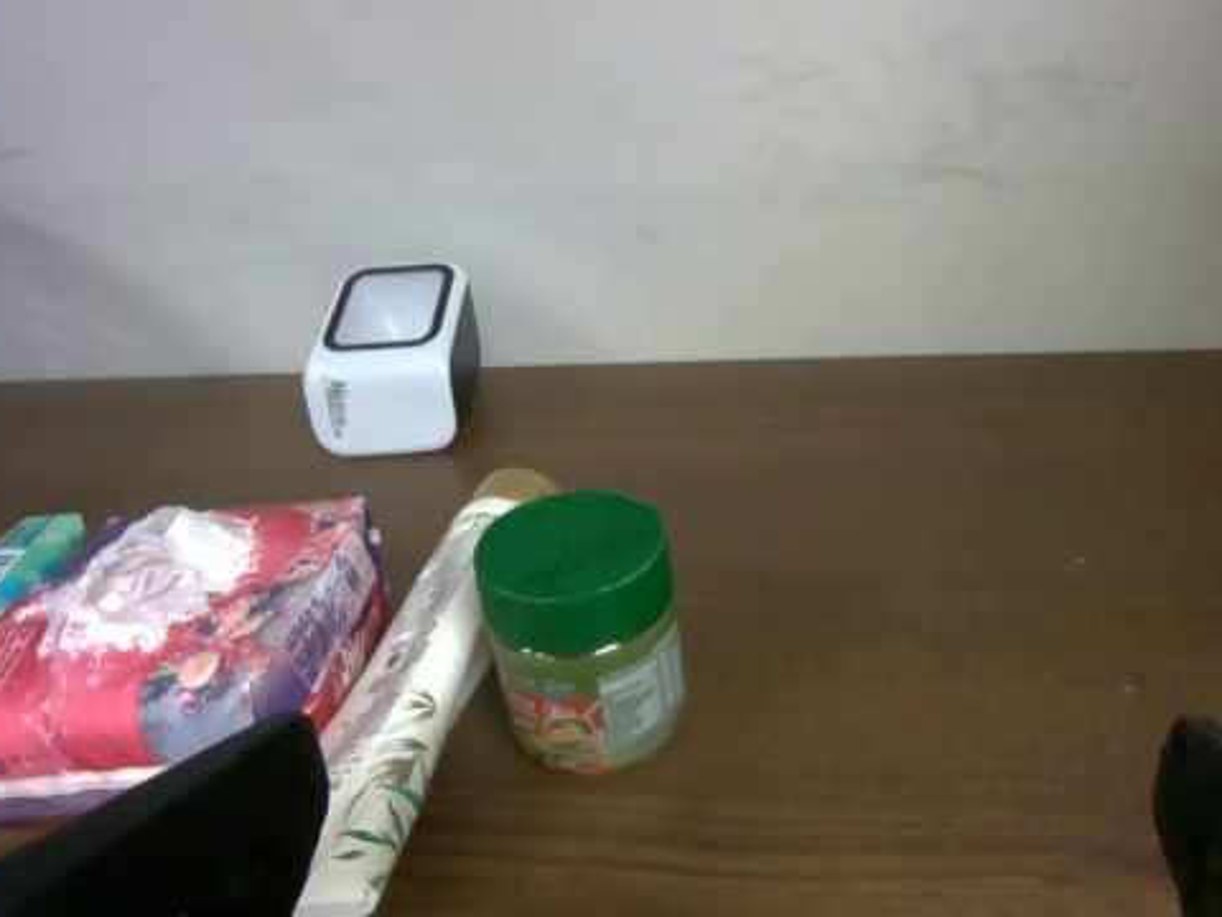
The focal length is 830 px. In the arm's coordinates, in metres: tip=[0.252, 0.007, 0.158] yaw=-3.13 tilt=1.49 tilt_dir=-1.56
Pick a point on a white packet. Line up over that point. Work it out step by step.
White packet: at (385, 734)
Going straight down, the gripper lands: below the image
Offset right in the image ≈ -0.122 m
Offset up in the image ≈ 0.124 m
Image right, in the arm's axes = (cos(yaw), sin(yaw)) = (cos(-3.13), sin(-3.13)) = (-1.000, -0.012)
Image up, in the arm's axes = (-sin(yaw), cos(yaw)) = (0.012, -1.000)
Move = offset right × image right + offset up × image up = -0.122 × (-1.000, -0.012) + 0.124 × (0.012, -1.000) = (0.123, -0.123) m
New position = tip + move = (0.252, 0.007) + (0.123, -0.123) = (0.375, -0.116) m
Distance to move = √(0.123² + (-0.123)²) = 0.174 m
Lined up before moving (within 0.02 m)? 0.174 ≥ 0.02, so no
